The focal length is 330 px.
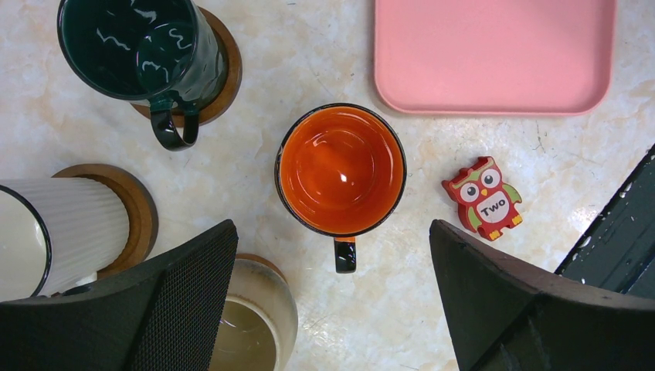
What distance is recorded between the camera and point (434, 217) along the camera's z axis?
1.058 feet

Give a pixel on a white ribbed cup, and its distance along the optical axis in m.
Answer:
(62, 232), 0.218 m

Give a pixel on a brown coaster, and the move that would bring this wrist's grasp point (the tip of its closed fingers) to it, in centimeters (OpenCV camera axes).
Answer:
(233, 65), offset (-8.9, -12.7, 14.9)

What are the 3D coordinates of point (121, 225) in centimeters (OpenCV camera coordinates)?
(-18.3, 3.4, 28.7)

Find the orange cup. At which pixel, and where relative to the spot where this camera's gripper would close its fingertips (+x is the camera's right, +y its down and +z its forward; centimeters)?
(341, 170), offset (0.8, -3.3, 15.7)

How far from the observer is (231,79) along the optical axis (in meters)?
0.299

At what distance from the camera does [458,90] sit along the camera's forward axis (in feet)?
1.028

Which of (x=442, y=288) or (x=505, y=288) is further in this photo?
(x=442, y=288)

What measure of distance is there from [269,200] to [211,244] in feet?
0.654

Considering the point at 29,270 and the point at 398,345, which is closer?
the point at 29,270

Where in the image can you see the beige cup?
(259, 328)

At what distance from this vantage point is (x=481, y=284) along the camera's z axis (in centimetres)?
9.7

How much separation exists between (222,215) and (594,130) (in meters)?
0.369

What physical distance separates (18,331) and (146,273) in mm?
38

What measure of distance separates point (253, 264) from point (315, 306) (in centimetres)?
8.9

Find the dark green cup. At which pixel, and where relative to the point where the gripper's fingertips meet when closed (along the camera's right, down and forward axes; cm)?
(139, 46), offset (-16.8, -14.0, 13.8)

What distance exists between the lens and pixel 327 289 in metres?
0.324

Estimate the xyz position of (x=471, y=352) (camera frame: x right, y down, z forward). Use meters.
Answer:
(0.044, 0.053, 0.105)

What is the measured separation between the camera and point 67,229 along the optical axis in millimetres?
224

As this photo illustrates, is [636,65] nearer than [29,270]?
No

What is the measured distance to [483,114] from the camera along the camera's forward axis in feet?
1.027

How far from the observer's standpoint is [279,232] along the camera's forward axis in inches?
12.55
